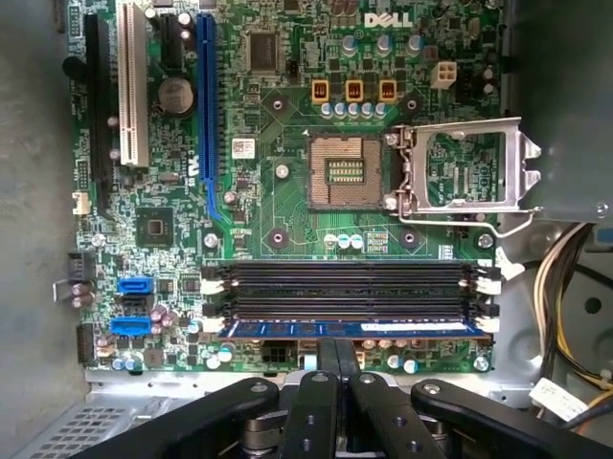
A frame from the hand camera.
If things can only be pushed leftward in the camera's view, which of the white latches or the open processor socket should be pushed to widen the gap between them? the white latches
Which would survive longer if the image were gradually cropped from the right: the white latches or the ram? the white latches
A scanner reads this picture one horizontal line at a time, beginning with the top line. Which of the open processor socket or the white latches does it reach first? the open processor socket
